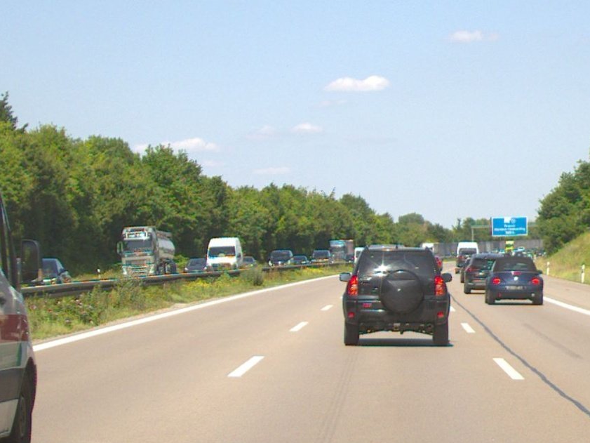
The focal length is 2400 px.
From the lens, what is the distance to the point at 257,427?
20548 mm

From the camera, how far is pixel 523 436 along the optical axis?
65.4ft

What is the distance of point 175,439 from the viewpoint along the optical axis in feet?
63.8

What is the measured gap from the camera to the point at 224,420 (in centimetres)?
2151

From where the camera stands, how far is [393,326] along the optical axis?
3856 centimetres

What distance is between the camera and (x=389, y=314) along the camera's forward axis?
125ft

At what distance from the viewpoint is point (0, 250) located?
594 inches

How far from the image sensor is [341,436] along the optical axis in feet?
65.1

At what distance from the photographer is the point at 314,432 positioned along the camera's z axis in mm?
20247
